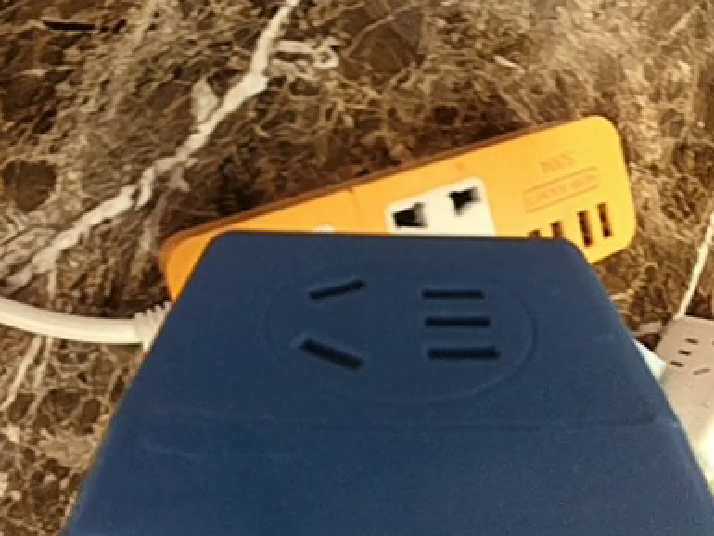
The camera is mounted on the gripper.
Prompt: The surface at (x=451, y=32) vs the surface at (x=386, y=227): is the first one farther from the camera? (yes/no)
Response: Yes

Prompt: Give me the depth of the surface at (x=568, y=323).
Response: 7.2 cm

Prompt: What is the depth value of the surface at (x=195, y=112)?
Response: 18.8 cm

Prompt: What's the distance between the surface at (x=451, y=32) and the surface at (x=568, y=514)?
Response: 19.8 cm

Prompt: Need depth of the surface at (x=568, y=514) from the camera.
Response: 4.9 cm

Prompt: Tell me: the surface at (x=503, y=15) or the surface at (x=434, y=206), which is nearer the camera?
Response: The surface at (x=434, y=206)

